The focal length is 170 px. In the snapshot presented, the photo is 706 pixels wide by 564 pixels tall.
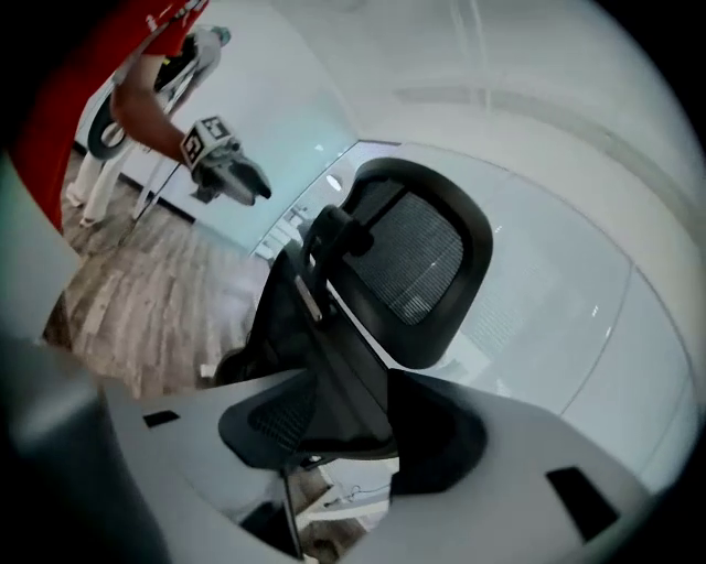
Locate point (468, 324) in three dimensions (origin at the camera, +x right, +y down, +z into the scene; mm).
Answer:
(617, 221, 774)

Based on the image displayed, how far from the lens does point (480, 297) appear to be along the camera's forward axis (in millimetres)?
795

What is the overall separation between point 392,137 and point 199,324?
9.131ft

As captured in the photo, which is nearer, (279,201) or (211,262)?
(211,262)

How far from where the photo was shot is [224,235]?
6.217 feet

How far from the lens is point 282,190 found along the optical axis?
80.53 inches

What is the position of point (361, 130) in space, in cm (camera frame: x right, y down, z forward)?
(13.0, -232.3, 200.9)

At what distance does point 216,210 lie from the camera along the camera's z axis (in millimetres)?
1679

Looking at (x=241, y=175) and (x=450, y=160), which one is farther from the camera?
(x=450, y=160)

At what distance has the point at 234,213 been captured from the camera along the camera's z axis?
183.2 centimetres

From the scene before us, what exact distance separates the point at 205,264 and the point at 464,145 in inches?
110.68

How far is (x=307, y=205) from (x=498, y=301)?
239.1 centimetres

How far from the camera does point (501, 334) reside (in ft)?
2.190

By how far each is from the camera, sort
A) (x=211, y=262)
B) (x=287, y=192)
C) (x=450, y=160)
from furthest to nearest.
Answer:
(x=287, y=192) → (x=211, y=262) → (x=450, y=160)

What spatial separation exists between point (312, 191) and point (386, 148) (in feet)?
3.836

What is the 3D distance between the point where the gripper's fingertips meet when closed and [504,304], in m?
1.023

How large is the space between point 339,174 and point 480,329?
232.5 cm

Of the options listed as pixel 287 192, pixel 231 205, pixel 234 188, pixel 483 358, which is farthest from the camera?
pixel 287 192

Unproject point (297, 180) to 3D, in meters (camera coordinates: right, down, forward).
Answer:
(-0.779, -1.451, 2.065)

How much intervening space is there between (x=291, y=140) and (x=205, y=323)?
90.62 inches

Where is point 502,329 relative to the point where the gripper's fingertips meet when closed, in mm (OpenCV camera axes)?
(778, 189, 566)

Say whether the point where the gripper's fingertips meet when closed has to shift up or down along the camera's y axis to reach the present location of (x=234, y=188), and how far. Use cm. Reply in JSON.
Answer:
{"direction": "up", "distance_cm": 21.4}

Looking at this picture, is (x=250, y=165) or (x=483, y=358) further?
(x=483, y=358)

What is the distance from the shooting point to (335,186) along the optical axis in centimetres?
197.2

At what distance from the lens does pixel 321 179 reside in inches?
86.02

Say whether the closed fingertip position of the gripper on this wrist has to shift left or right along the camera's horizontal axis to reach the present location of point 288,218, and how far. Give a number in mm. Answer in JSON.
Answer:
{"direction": "left", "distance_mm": 923}

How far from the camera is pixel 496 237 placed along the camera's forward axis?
0.847 metres
